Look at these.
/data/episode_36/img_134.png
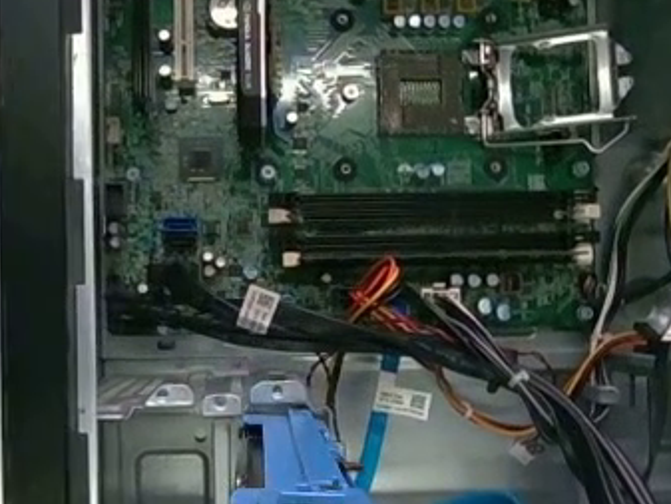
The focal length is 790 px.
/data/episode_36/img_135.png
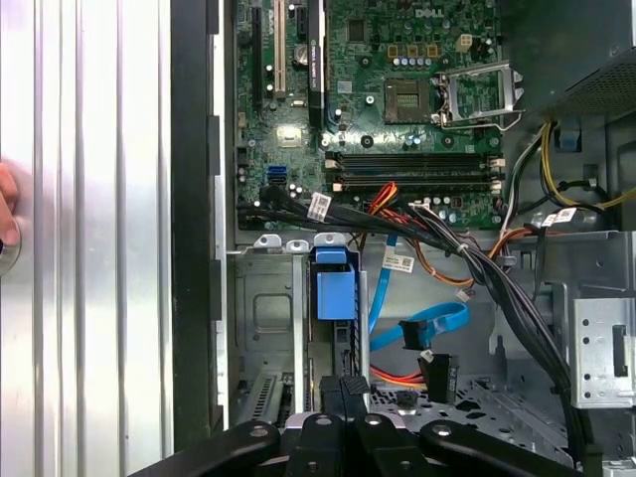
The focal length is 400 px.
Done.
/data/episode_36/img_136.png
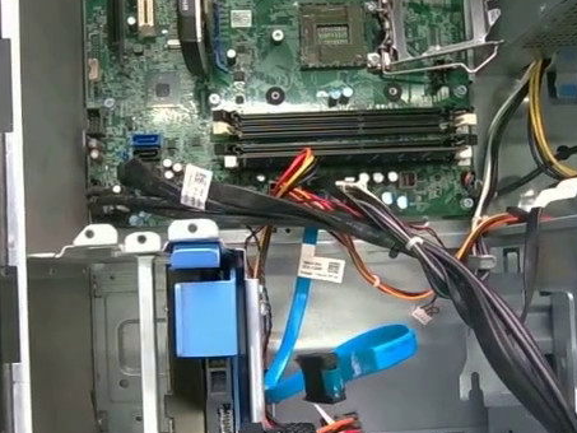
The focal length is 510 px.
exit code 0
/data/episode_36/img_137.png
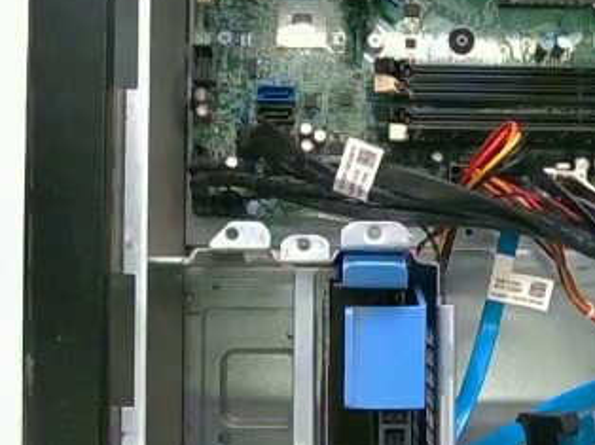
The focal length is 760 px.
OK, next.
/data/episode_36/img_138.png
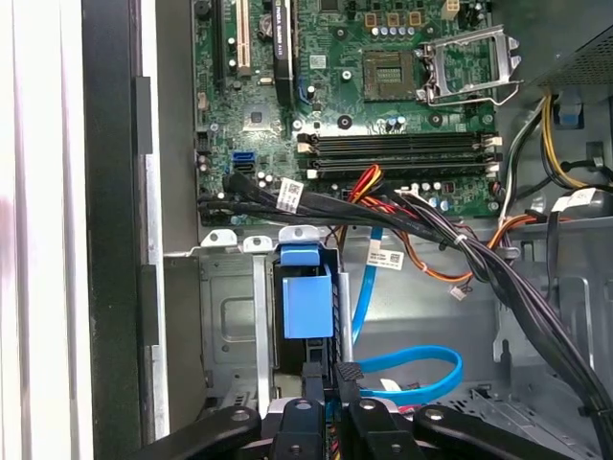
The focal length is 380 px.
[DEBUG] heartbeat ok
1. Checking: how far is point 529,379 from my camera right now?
about 286 millimetres
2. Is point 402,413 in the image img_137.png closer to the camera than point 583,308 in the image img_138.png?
yes
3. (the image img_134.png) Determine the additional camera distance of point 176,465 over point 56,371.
about 167 millimetres
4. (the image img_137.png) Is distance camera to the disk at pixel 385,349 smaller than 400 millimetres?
yes
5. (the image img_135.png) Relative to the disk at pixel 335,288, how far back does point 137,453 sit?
about 153 millimetres
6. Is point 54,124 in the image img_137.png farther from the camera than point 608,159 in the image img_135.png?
no
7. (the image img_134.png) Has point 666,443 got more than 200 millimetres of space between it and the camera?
yes
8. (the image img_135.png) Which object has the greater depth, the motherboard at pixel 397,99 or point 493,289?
the motherboard at pixel 397,99
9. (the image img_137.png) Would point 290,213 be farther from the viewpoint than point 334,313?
yes
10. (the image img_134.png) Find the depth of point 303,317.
about 317 millimetres
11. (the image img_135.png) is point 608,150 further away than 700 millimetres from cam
no
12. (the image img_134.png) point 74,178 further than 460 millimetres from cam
no
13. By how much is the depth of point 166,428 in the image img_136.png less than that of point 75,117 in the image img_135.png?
203 millimetres
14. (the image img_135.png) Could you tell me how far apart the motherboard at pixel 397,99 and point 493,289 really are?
about 191 millimetres
